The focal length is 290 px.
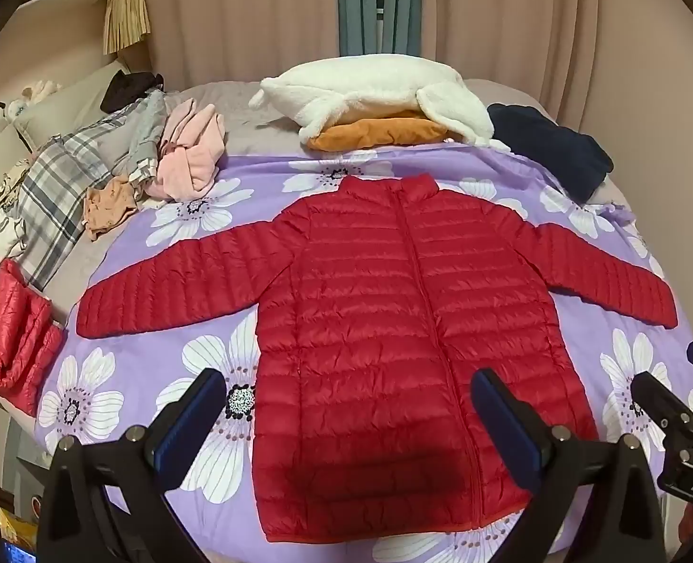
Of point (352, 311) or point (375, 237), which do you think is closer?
point (352, 311)

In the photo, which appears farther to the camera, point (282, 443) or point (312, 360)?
point (312, 360)

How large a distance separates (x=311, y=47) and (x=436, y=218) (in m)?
1.12

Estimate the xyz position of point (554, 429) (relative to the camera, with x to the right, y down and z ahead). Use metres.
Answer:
(0.060, 0.042, 0.061)

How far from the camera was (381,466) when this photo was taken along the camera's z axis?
0.23 m

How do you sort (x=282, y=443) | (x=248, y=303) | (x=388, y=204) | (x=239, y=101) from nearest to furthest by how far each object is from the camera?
(x=282, y=443)
(x=248, y=303)
(x=388, y=204)
(x=239, y=101)

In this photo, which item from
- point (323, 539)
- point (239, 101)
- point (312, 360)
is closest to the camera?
point (323, 539)

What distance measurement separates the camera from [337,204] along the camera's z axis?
0.48 meters

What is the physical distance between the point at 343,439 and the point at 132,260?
20.66 inches

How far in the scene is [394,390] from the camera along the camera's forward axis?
0.27 metres

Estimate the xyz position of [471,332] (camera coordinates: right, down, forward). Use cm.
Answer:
(14.8, 6.0, 32.2)

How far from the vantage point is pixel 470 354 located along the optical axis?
300 mm

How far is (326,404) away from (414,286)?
0.19 metres

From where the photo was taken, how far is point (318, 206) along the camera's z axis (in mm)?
480

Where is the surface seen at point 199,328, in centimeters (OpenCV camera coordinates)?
(-20.5, 6.5, 37.1)

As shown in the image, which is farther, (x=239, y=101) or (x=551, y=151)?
(x=239, y=101)

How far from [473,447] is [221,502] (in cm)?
26.2

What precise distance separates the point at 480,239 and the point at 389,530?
413 mm

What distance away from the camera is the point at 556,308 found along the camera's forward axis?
1.157 ft

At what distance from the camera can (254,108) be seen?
1.939 ft

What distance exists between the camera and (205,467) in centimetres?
24.7

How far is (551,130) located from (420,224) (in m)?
0.45

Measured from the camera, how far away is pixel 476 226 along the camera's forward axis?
44.6cm
